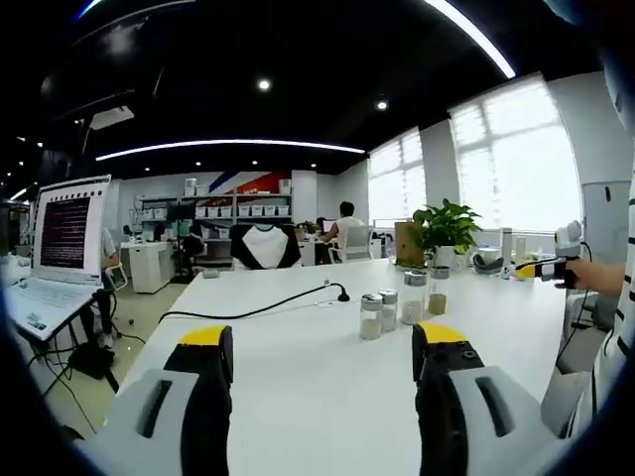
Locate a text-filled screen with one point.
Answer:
(62,238)

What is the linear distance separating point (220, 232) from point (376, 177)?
3810 millimetres

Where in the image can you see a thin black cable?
(253,310)

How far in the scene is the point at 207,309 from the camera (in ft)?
1.634

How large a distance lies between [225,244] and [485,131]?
539.5cm

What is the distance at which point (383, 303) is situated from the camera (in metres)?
0.404

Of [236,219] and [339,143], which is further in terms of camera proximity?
[236,219]

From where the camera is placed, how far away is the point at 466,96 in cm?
179.6

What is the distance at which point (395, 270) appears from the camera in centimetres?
102.2

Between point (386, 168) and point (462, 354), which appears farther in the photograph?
point (386, 168)

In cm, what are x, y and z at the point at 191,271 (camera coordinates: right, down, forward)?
(-260.1, 71.0, 344.5)

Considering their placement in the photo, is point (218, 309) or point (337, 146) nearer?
point (218, 309)

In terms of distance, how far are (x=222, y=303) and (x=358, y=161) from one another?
4.870m

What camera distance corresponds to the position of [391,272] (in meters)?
0.986

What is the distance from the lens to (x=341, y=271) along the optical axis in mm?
1046

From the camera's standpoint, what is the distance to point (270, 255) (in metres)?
1.295

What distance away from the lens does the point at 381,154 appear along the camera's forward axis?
4.017m

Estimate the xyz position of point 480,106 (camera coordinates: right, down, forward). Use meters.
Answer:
(2.003, -1.648, 1.707)

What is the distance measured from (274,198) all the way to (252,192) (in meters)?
0.583
